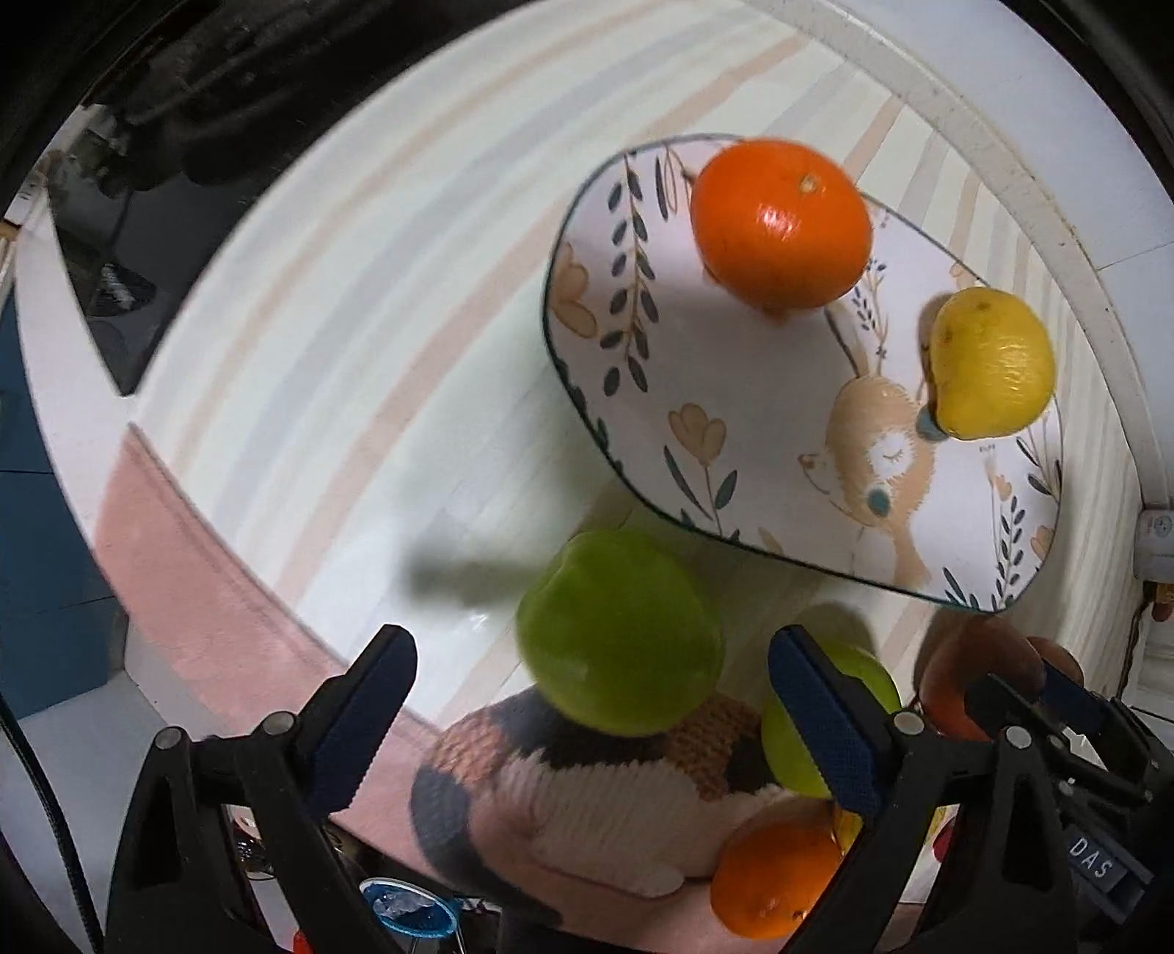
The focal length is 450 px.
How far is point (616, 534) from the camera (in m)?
0.123
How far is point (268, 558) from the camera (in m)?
0.142
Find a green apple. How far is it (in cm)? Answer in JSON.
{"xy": [621, 643], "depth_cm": 10.4}
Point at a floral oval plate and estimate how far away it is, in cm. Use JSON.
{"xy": [792, 439], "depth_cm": 14.8}
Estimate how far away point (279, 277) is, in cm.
14.1
